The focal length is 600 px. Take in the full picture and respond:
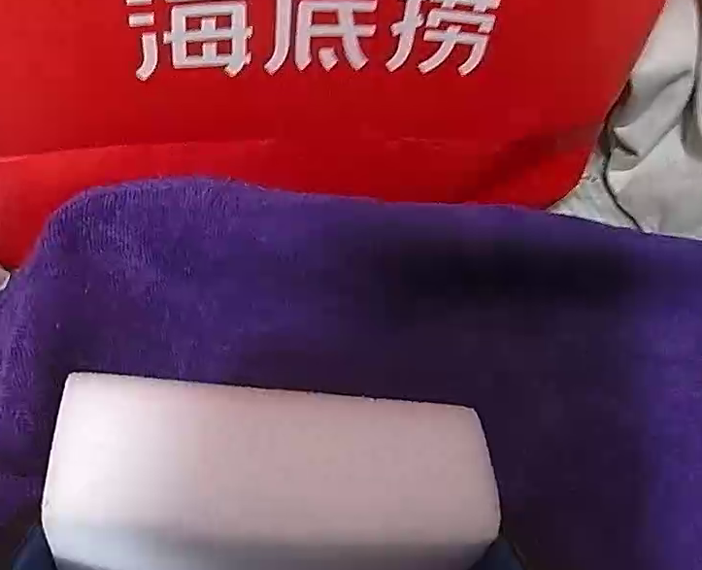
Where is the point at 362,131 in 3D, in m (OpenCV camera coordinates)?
(0.004, -0.046, 0.175)

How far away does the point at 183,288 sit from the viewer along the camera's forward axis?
6.87 inches

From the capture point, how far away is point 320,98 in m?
0.16

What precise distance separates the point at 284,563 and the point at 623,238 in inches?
6.70

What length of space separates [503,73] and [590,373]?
0.10m

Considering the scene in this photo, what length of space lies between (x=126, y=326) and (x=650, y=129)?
22.4 cm

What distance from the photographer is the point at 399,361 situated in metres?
0.19

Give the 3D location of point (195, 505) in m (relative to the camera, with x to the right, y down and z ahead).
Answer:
(-0.022, 0.032, 0.081)

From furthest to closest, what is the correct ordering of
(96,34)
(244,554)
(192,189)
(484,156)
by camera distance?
(484,156) > (192,189) > (96,34) > (244,554)

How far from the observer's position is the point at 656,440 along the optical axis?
0.19m

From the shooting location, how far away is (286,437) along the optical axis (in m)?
0.09

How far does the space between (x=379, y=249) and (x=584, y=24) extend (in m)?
0.10

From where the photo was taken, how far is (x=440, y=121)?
0.18 metres

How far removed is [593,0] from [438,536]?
149 millimetres

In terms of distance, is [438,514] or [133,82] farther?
[133,82]

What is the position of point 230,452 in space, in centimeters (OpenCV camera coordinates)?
(-1.8, 2.6, 8.7)

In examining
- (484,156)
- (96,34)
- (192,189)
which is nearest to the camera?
(96,34)

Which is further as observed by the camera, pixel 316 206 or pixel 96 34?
pixel 316 206

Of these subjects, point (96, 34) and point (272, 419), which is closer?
point (272, 419)

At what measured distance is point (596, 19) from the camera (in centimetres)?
15.6

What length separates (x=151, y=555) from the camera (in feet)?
0.27

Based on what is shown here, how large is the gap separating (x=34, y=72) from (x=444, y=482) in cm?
13.7

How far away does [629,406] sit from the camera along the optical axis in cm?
19.4
